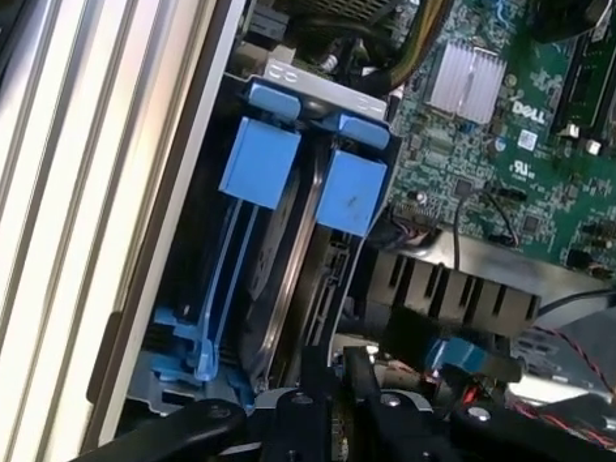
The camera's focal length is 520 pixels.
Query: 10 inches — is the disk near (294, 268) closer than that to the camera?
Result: yes
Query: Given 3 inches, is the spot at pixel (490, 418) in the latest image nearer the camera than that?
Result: no
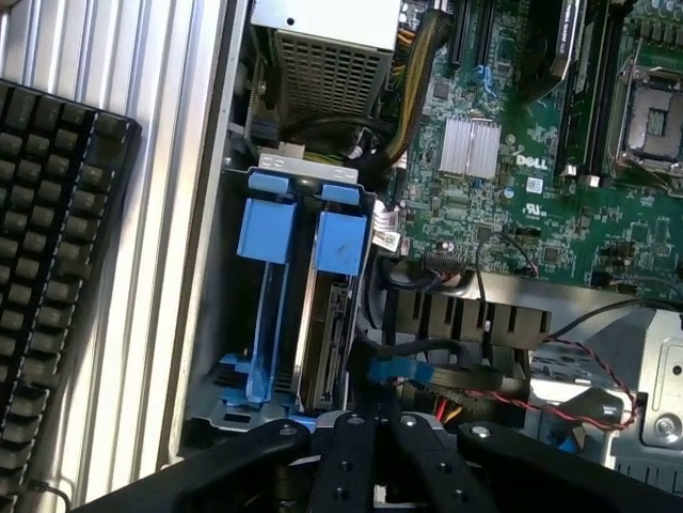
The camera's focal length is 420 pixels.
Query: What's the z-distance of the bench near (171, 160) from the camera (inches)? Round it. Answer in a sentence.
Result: It's 13 inches away.
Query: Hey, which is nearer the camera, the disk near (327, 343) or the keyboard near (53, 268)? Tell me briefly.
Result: Looks like the disk.
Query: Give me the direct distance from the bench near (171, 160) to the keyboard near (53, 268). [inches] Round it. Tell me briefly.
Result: roughly 5 inches
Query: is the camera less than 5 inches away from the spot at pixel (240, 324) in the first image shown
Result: no
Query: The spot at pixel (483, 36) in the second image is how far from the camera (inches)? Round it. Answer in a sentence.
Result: I'd estimate 13 inches.
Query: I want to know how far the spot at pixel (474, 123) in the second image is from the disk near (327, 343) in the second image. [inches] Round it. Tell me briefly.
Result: Approximately 9 inches.
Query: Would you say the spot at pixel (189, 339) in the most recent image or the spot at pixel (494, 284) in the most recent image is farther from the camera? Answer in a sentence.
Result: The spot at pixel (494, 284) in the most recent image is farther.
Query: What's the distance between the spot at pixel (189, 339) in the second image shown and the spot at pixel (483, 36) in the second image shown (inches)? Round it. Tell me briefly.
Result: Around 12 inches, point to point.
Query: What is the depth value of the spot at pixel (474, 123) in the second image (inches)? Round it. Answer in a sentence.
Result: Its depth is about 13 inches.
